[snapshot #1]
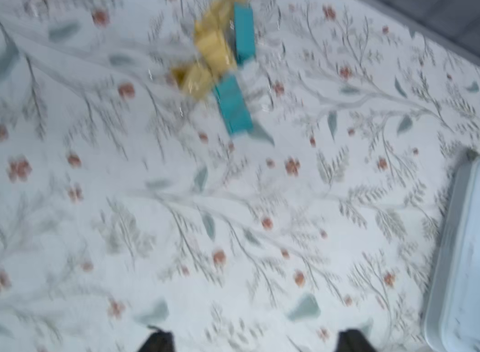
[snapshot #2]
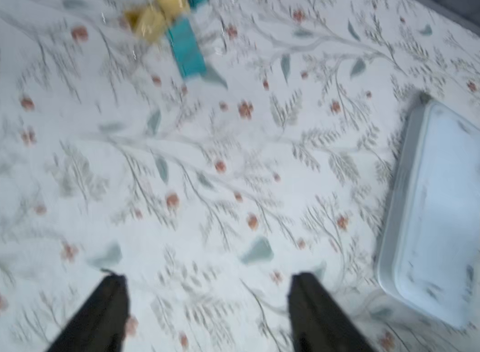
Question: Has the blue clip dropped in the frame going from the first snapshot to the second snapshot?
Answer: no

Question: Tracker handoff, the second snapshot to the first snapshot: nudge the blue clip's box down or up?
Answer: down

